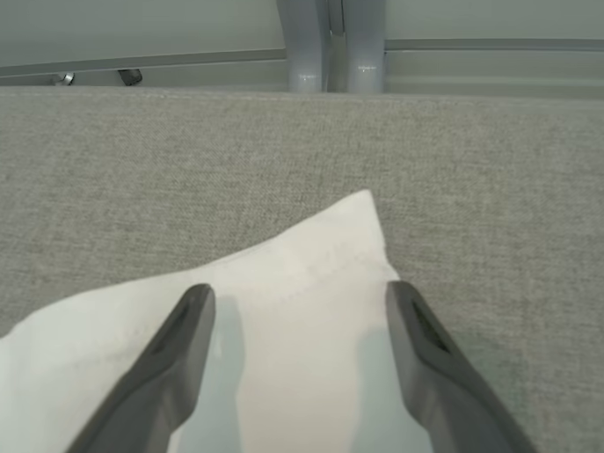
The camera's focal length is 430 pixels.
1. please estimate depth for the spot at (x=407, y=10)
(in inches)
~15.8 in.
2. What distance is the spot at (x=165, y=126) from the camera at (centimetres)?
~16.0 cm.
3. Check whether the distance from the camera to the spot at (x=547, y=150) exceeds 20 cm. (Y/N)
N.
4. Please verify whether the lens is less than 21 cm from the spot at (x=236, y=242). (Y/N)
Y.
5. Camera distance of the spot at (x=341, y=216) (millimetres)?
~123 mm.
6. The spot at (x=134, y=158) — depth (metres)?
~0.152 m.
